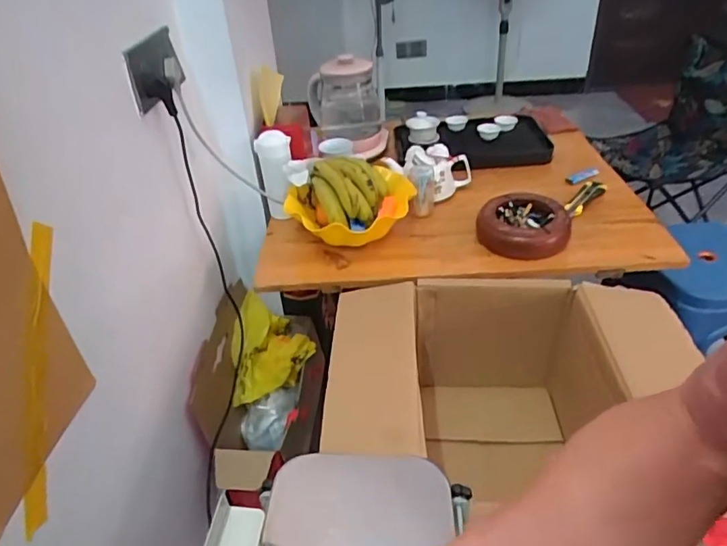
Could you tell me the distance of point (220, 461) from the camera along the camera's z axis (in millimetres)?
957

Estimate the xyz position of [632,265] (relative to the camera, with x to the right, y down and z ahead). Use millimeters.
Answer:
(485, -13, 974)

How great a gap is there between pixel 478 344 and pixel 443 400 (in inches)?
4.94

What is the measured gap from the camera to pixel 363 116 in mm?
1310

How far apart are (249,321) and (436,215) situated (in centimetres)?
45.9

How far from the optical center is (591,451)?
37.0 centimetres

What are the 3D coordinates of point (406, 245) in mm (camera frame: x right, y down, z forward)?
(83, -53, 1033)

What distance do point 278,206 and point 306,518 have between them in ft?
2.283

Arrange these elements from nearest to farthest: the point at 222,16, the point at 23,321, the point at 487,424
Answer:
the point at 23,321 < the point at 222,16 < the point at 487,424

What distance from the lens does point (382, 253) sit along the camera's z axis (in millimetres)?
1014

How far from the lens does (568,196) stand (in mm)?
1152

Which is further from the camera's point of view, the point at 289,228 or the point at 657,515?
the point at 289,228

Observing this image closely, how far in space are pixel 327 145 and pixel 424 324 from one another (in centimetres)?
46.5

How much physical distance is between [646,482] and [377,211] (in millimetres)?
772

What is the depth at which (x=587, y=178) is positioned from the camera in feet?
3.901

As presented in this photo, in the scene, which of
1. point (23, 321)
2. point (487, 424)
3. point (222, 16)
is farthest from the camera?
point (487, 424)

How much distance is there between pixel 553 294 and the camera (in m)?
0.901

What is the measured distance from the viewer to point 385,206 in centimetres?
104.5

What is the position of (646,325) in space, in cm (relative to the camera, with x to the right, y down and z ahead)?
(45.6, 8.4, 87.3)

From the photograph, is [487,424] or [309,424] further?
[309,424]

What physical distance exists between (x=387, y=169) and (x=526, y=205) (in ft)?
0.941

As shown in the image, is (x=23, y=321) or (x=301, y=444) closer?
(x=23, y=321)

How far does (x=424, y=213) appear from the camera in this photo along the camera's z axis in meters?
1.115
